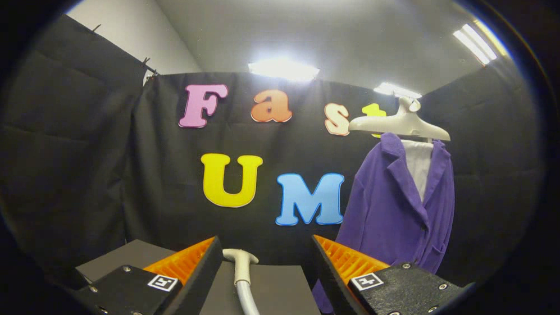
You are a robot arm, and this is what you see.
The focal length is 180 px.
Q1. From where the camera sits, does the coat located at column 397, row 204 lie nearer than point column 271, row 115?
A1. yes

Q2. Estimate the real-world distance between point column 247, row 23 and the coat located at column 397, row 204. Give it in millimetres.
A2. 2342

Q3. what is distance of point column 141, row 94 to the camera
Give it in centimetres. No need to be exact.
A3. 83

